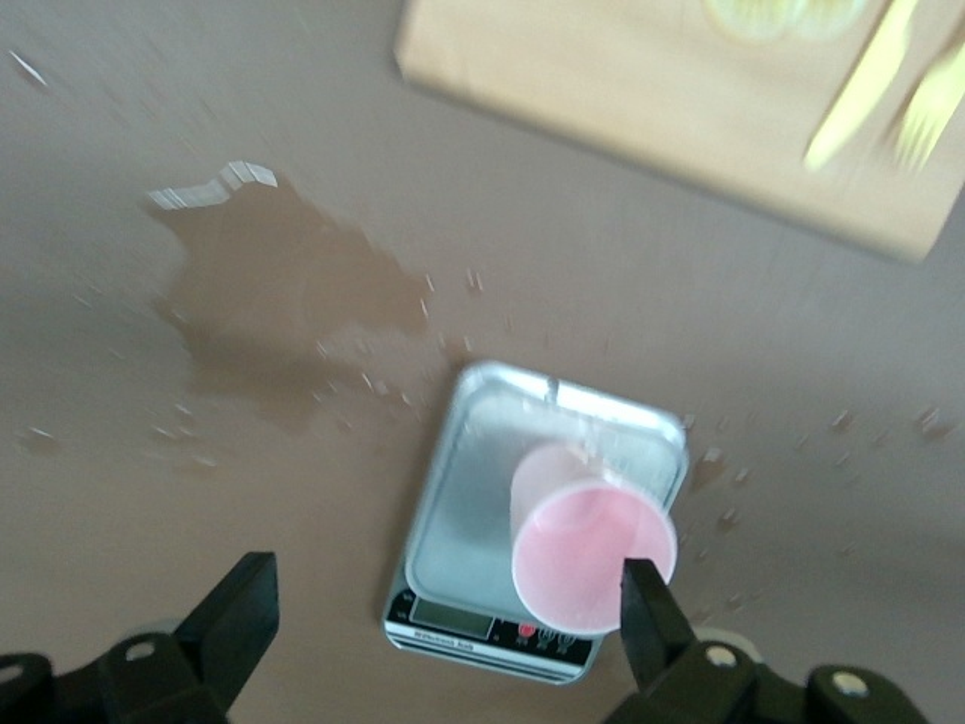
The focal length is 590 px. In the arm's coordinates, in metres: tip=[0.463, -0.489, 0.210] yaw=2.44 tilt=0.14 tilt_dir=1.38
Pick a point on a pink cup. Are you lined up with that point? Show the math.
Pink cup: at (554, 573)
Spot straight below the gripper: (447, 407)
Offset right in the picture ≈ 0.047 m
Offset up in the picture ≈ -0.052 m
Picture right, in the arm's axes = (cos(yaw), sin(yaw)) = (cos(2.44), sin(2.44)) = (-0.764, 0.645)
Picture up, in the arm's axes = (-sin(yaw), cos(yaw)) = (-0.645, -0.764)
Move = offset right · picture right + offset up · picture up = 0.047 · (-0.764, 0.645) + (-0.052) · (-0.645, -0.764) = (-0.002, 0.070) m
New position = tip + move = (0.463, -0.489) + (-0.002, 0.070) = (0.461, -0.419) m
Length of the move = √((-0.002)² + 0.070²) = 0.070 m
Lined up (within 0.02 m)? 0.070 ≥ 0.02, so no
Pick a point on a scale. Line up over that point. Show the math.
Scale: at (454, 607)
Spot straight below the gripper: (447, 407)
Offset right in the picture ≈ 0.000 m
Offset up in the picture ≈ -0.128 m
Picture right, in the arm's axes = (cos(yaw), sin(yaw)) = (cos(2.44), sin(2.44)) = (-0.764, 0.645)
Picture up, in the arm's axes = (-sin(yaw), cos(yaw)) = (-0.645, -0.764)
Move = offset right · picture right + offset up · picture up = 0.000 · (-0.764, 0.645) + (-0.128) · (-0.645, -0.764) = (0.083, 0.098) m
New position = tip + move = (0.463, -0.489) + (0.083, 0.098) = (0.546, -0.391) m
Length of the move = √(0.083² + 0.098²) = 0.128 m
Lined up to begin with (within 0.02 m)? 0.128 ≥ 0.02, so no
